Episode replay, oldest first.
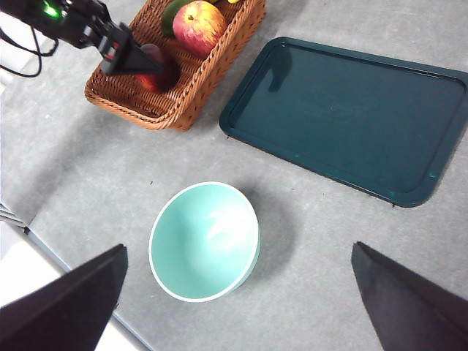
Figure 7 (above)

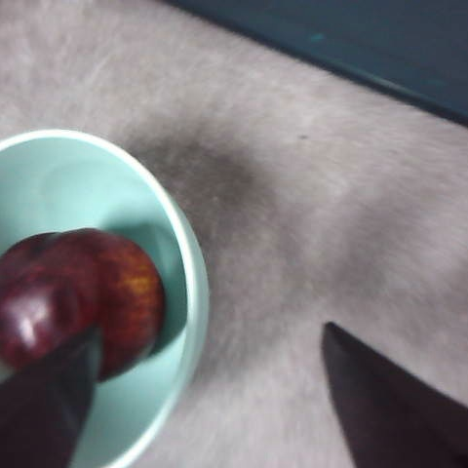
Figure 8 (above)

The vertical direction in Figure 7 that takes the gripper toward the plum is up.
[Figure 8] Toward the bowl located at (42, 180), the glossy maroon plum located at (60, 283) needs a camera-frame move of 2 cm to the left, 4 cm up and 3 cm forward.
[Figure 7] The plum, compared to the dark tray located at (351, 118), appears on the left side in the image.
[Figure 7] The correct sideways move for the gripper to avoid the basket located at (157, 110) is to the right.
